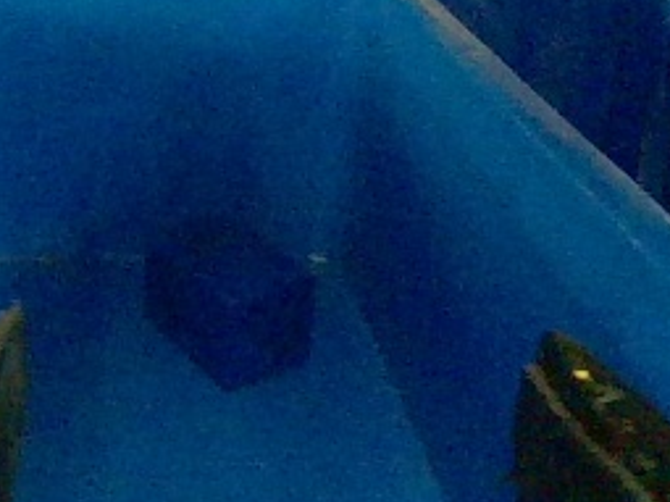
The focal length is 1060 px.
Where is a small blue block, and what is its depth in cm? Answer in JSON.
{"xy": [229, 298], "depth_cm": 43.7}
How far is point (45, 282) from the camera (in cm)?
51.7
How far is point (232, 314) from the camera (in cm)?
43.6
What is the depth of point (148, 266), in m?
0.483
